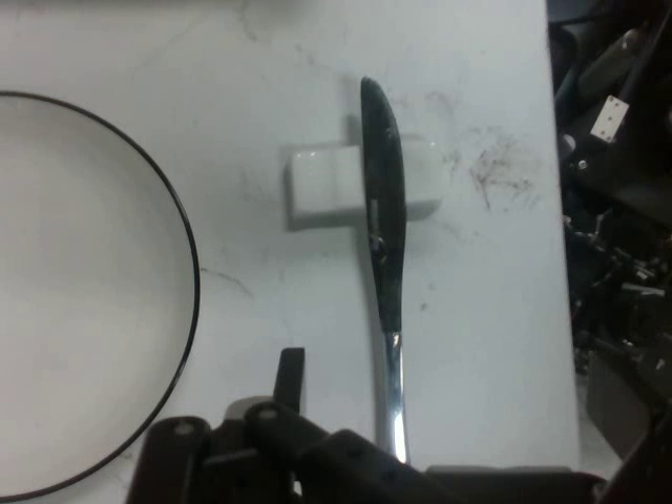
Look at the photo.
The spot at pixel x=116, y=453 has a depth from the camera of 11.1 inches.
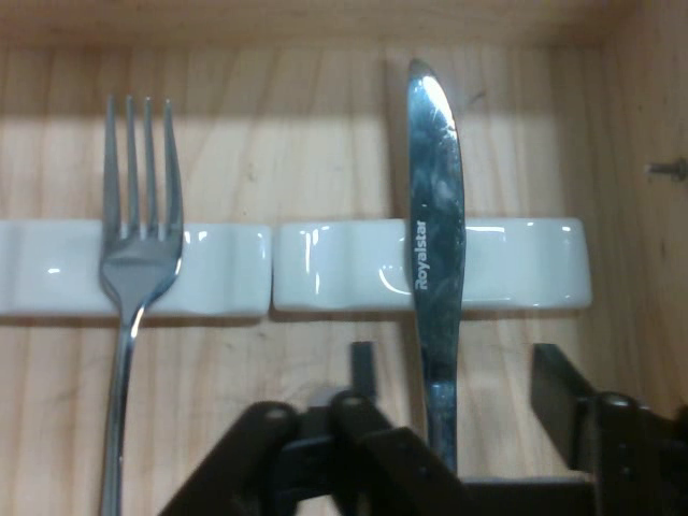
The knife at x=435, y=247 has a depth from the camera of 8.7 inches.
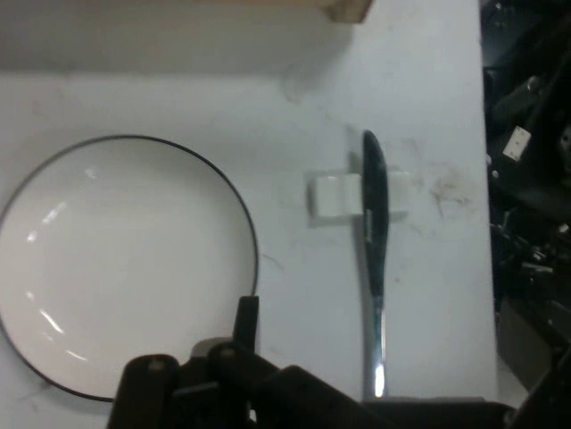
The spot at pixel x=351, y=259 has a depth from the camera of 16.3 inches.
